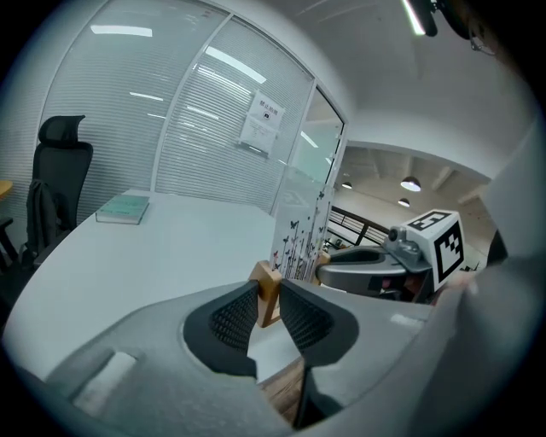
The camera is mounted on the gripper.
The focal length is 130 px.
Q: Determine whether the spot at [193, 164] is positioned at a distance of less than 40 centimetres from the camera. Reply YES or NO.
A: NO
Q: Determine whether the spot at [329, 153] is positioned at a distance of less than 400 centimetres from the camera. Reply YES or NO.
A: YES
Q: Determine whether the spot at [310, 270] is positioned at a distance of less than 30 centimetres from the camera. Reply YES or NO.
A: YES
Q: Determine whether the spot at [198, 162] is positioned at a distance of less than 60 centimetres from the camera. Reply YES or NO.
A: NO
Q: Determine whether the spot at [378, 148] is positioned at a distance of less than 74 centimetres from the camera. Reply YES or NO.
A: NO
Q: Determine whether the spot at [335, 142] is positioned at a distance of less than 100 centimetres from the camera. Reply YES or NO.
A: NO
